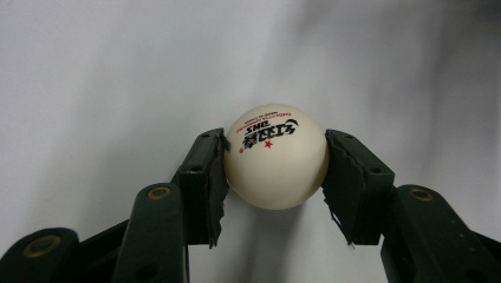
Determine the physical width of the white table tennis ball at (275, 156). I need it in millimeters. Around 31 millimeters.
